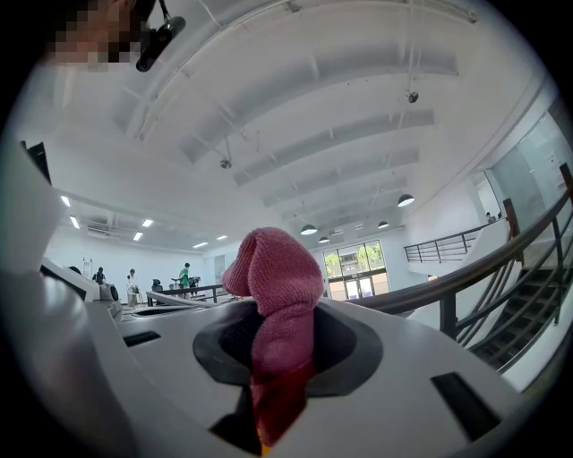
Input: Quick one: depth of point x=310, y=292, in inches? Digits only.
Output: 3.1
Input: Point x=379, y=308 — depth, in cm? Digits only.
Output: 38.8
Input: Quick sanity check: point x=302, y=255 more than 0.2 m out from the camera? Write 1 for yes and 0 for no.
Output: 0
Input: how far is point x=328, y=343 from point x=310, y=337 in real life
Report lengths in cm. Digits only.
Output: 1.2
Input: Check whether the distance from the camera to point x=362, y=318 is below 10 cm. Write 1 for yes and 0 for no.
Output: 1
